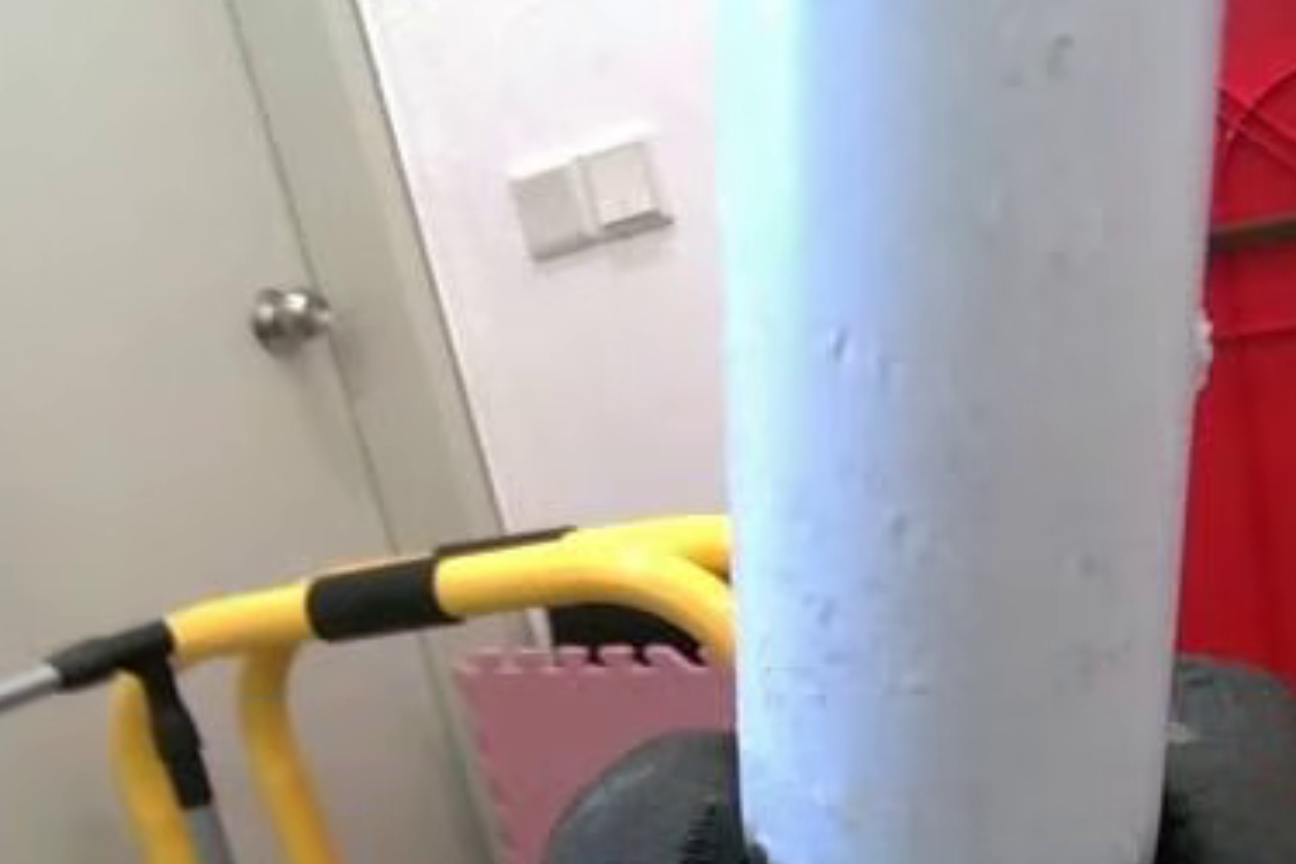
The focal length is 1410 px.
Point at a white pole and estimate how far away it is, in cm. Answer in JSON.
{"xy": [927, 371], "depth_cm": 6.0}
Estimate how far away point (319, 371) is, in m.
1.294
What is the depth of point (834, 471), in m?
0.062
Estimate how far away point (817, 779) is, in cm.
6.6
